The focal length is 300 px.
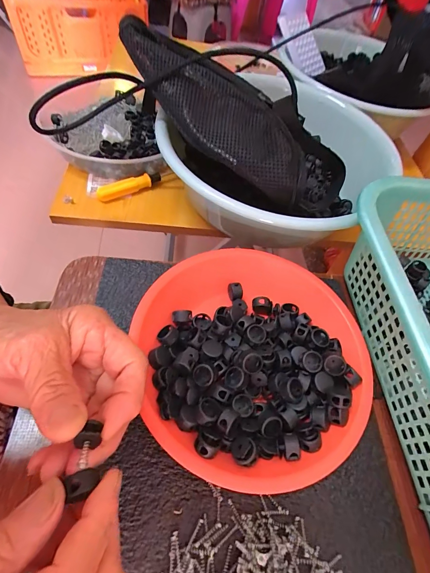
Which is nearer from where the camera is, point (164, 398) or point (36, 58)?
point (164, 398)

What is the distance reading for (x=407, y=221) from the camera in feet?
1.06

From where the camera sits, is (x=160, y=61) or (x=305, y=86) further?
(x=305, y=86)

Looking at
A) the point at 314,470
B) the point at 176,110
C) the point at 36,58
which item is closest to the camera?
the point at 314,470

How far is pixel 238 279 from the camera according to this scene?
29.3 cm

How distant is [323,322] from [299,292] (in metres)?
0.04

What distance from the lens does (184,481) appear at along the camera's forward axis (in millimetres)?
214

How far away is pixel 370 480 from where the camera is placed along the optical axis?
9.17 inches

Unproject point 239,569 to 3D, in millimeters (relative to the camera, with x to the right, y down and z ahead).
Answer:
(15, 172, 183)

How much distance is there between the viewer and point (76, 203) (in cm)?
40.0

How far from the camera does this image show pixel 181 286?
0.919ft

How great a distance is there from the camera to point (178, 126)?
0.33 meters

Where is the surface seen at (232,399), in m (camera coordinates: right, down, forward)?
(0.013, 0.084, 0.224)

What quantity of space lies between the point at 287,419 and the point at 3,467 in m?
0.20

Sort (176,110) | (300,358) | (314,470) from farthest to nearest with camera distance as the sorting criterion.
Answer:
(176,110)
(300,358)
(314,470)

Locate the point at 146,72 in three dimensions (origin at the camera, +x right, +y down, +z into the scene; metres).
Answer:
(-0.075, -0.236, 0.333)

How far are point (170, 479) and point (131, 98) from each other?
565 mm

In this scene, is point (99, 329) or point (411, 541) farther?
point (411, 541)

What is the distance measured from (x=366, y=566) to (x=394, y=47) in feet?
1.90

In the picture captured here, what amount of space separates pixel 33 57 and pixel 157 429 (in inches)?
68.49

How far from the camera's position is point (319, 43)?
0.66 metres

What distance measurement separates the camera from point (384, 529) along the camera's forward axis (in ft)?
0.71

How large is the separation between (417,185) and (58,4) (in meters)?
1.67
